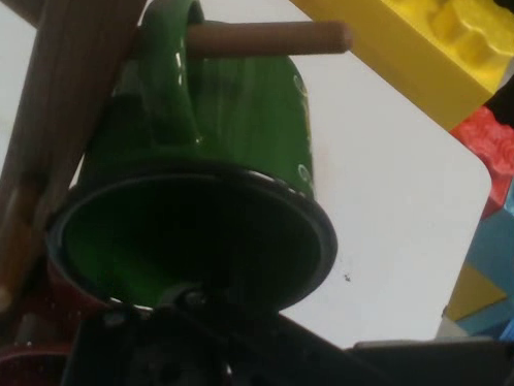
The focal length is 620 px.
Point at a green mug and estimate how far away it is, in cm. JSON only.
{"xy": [192, 194], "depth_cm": 23.1}
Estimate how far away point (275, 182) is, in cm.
17.6
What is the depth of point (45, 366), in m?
0.330
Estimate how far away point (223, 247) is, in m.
0.228
